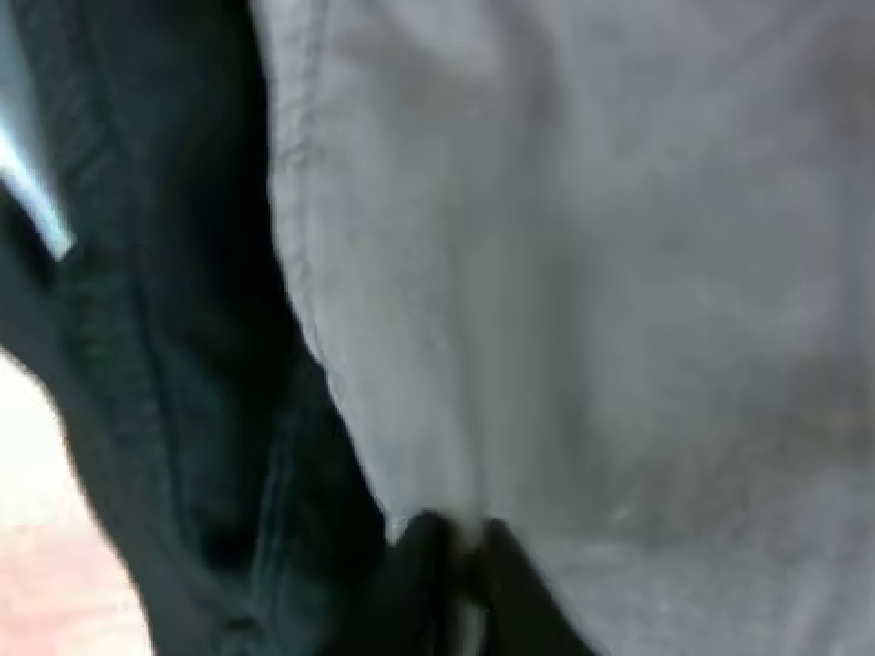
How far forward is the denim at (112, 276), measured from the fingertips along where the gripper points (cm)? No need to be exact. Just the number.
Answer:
2
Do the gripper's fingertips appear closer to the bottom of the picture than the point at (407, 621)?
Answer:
no
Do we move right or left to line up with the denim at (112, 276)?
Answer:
left
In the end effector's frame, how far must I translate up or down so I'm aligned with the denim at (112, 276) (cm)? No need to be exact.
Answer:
4 up
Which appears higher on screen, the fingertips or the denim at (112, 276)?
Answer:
the denim at (112, 276)
